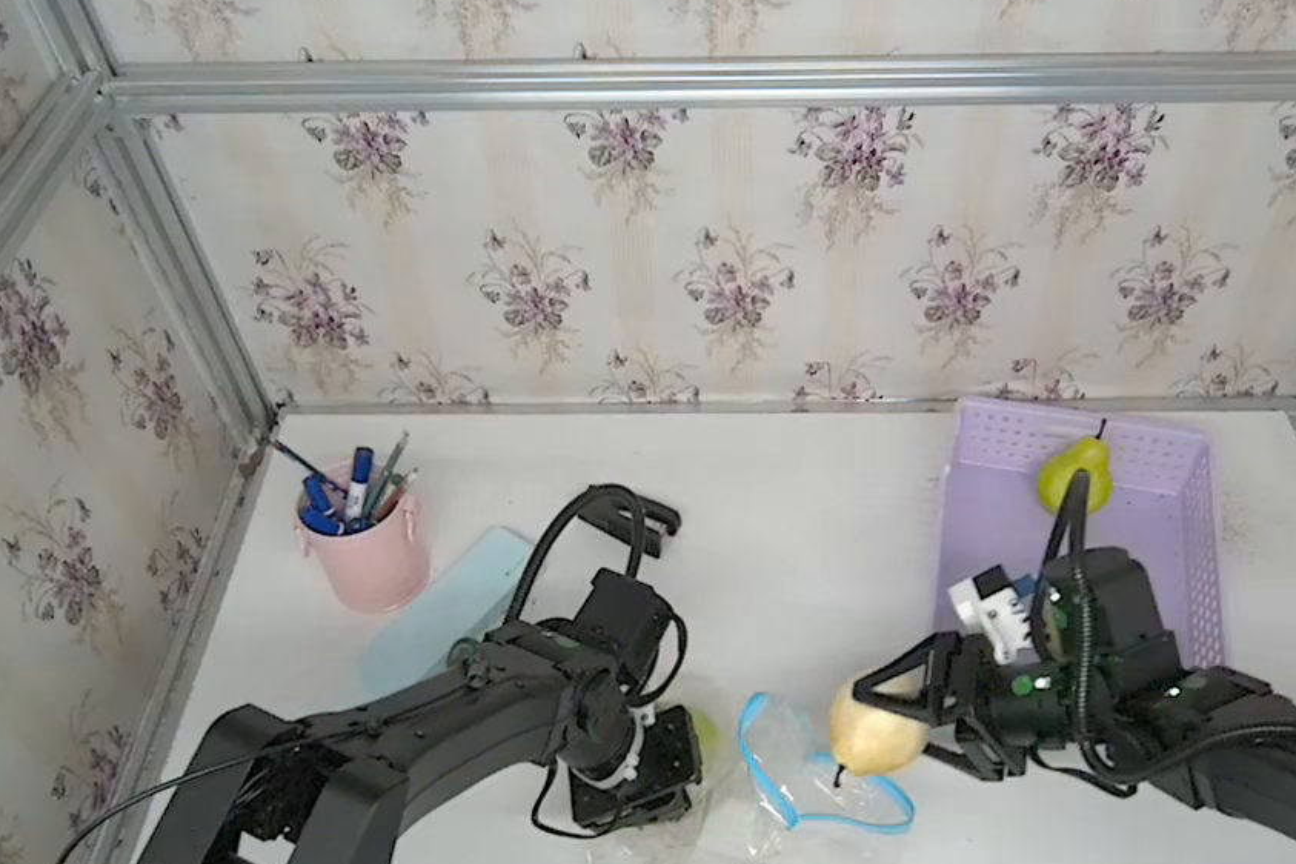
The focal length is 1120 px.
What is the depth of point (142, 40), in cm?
93.8
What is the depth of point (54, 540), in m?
0.933
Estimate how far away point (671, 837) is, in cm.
83.0
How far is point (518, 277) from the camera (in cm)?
114.3
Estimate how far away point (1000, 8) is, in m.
0.953
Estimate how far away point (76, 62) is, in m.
0.916
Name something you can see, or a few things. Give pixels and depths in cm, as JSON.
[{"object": "blue pen", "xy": [363, 458], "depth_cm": 101.7}, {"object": "pink pen cup", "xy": [378, 564], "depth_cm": 102.8}]
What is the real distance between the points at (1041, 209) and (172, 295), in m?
0.856
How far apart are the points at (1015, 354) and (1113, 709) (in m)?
0.608
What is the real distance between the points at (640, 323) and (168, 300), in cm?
46.1
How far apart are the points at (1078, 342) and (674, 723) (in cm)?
65.5
